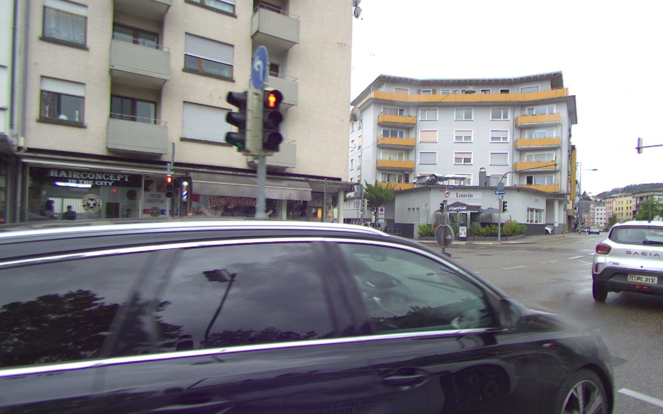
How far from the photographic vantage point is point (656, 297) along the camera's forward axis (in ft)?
20.5

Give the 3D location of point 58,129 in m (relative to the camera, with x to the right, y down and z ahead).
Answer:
(-10.05, -2.75, 15.10)

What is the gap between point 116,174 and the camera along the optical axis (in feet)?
53.5

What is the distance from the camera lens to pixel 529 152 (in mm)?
50638

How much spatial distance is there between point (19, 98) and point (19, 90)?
0.28m

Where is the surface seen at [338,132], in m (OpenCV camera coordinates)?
(0.41, -3.86, 21.78)

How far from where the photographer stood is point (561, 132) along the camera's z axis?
48.8m

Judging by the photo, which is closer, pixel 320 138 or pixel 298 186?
pixel 298 186

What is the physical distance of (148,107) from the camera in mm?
17785

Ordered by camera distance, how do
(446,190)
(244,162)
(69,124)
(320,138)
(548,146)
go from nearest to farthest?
(69,124), (244,162), (320,138), (446,190), (548,146)

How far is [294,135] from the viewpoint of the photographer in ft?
66.6

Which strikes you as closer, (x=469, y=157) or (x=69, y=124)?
(x=69, y=124)

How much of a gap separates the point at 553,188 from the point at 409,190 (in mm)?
20367

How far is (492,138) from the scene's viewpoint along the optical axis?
170 feet

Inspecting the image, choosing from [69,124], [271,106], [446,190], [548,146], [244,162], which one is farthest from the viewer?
[548,146]

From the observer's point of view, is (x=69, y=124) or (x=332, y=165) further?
(x=332, y=165)

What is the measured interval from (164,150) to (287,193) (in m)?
5.67

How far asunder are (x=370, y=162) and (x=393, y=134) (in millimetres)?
4496

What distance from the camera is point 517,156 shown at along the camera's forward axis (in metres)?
50.4

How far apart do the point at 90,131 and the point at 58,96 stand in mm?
5346

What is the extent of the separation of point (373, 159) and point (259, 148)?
155 ft

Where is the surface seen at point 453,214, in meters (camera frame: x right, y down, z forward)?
(11.21, 0.63, 36.75)

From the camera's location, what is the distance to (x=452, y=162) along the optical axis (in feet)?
172
